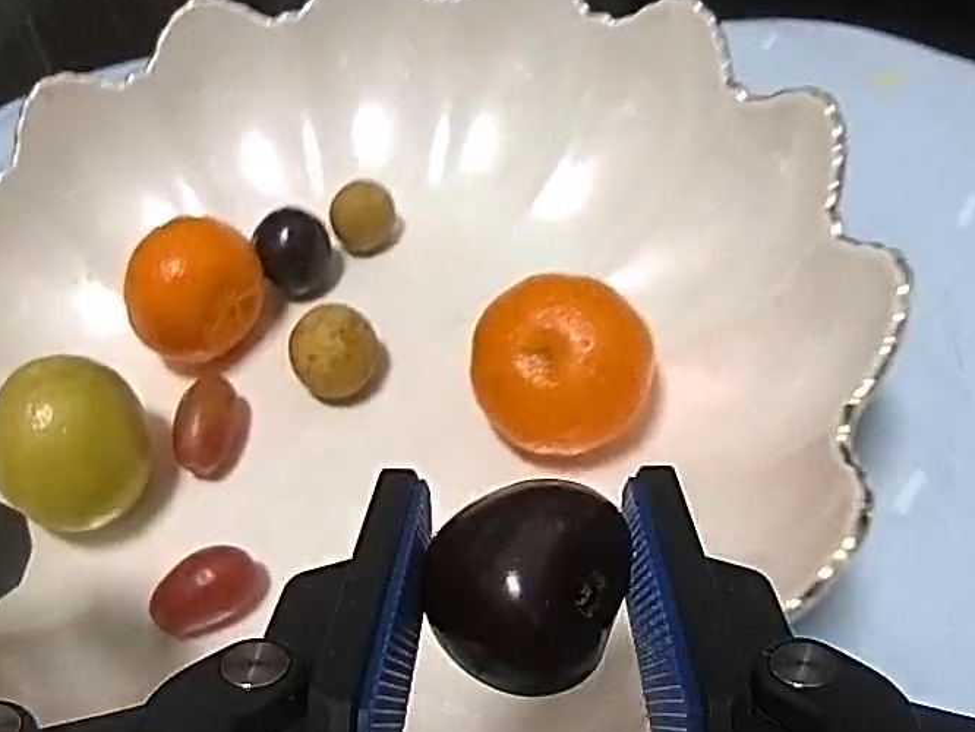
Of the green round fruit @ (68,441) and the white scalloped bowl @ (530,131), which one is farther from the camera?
It would be the white scalloped bowl.
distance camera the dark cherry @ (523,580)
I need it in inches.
Roughly 3.9 in from the viewpoint.
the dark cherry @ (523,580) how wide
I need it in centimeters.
Somewhere near 2.4 cm.
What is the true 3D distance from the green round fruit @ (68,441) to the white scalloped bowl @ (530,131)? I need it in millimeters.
The distance is about 173 mm.
